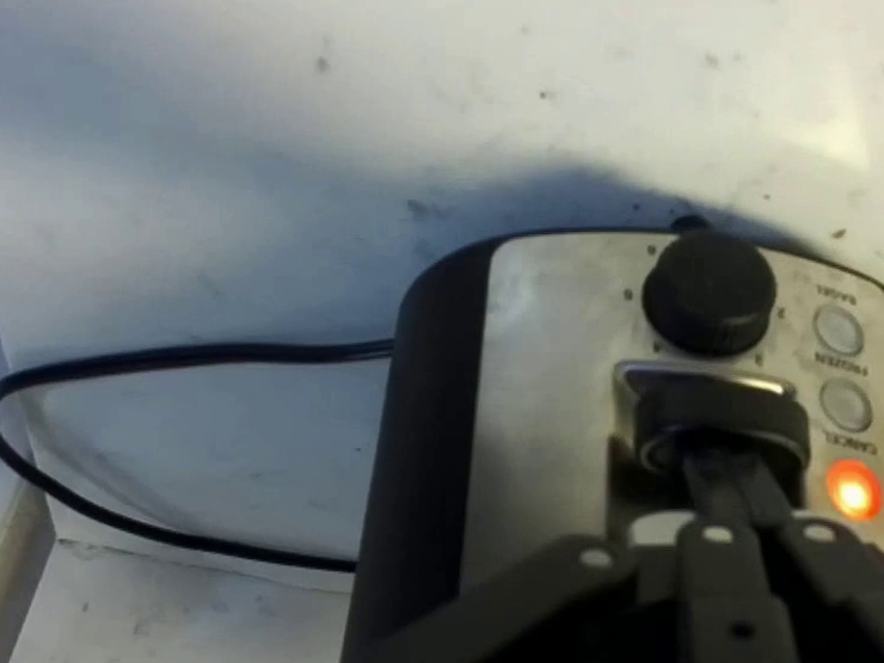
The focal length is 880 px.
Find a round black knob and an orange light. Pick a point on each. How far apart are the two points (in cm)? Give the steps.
Round black knob: at (711, 289), depth ≈ 18.8 cm
Orange light: at (854, 492), depth ≈ 18.7 cm
Offset across the image ≈ 5.3 cm
Depth offset = 18.8 - 18.7 = 0.1 cm
Straight-line distance = sqrt(offset across the image^2 + depth offset^2) = sqrt(5.3^2 + 0.1^2) = 5.3 cm
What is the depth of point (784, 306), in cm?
20.3
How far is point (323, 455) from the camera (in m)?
0.363
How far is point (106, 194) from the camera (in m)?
0.237
